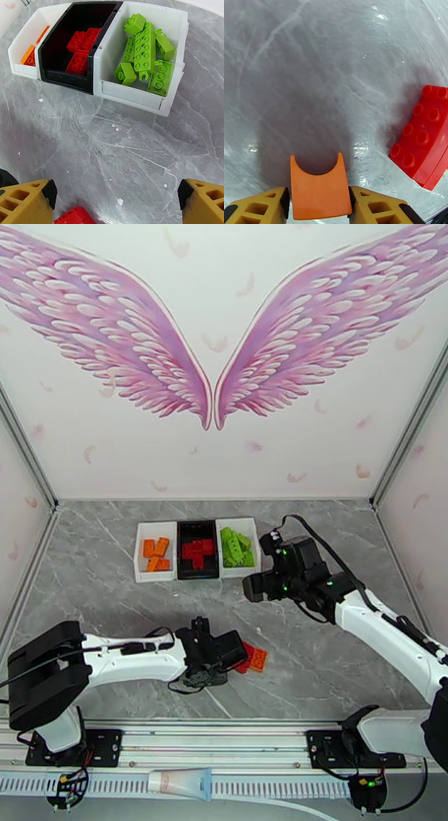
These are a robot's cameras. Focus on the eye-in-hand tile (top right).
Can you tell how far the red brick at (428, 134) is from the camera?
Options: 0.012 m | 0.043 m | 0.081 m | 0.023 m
0.081 m
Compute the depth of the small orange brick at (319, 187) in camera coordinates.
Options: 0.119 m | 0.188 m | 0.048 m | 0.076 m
0.076 m
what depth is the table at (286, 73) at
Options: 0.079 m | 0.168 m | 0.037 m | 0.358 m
0.079 m
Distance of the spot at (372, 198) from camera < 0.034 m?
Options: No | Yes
No
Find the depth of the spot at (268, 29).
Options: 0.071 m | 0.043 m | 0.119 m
0.071 m
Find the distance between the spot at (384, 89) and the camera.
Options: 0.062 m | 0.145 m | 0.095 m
0.095 m
